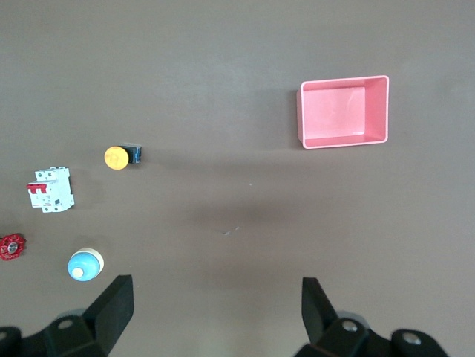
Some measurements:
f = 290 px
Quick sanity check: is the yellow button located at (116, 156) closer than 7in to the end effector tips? no
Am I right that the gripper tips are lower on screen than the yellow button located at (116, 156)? yes
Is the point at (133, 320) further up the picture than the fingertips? no
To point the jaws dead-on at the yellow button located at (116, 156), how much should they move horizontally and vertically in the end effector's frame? left 7.4in and up 2.4in
